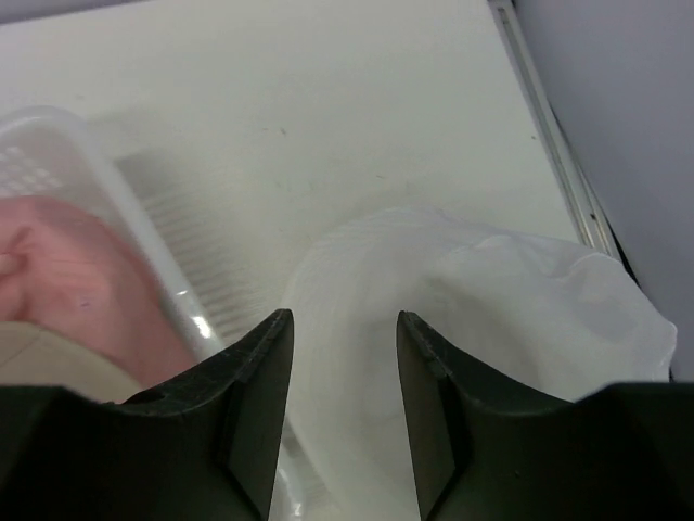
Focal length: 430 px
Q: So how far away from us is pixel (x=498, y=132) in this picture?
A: roughly 44.5 centimeters
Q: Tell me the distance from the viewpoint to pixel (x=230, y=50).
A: roughly 42.8 centimeters
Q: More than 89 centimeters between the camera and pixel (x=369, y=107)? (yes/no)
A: no
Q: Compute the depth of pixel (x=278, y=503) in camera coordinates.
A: roughly 26.8 centimeters
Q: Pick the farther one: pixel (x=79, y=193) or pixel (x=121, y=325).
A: pixel (x=79, y=193)
